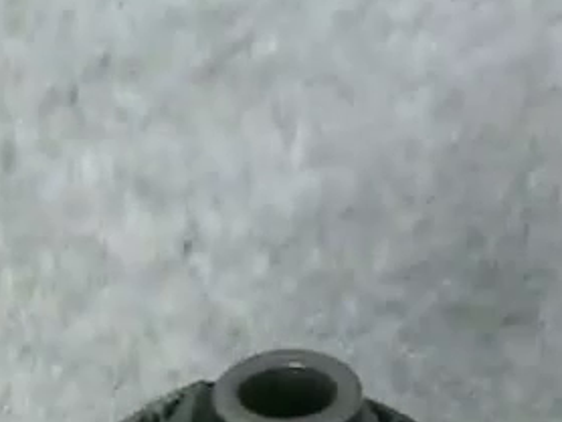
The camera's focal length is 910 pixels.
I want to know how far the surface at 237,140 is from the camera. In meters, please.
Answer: That's 0.322 meters.
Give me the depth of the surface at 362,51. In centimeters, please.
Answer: The depth is 33.4 centimeters.
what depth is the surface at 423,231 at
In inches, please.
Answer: Close to 12.0 inches.
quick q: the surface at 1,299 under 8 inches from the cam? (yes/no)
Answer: No.
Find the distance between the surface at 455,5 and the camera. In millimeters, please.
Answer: Looks like 341 millimeters.
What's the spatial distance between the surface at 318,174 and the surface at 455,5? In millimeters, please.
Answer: About 87 millimeters, straight-line.
